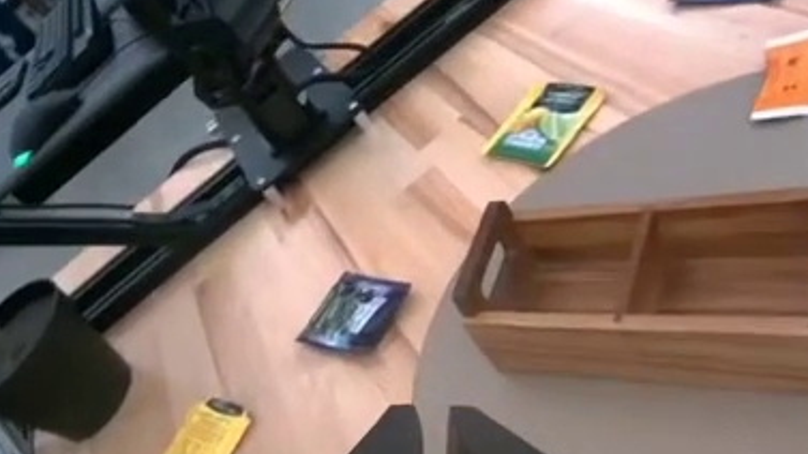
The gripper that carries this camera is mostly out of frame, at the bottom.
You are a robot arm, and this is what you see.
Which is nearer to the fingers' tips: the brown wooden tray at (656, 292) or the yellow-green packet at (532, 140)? The brown wooden tray
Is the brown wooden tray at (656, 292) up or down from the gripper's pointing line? Down
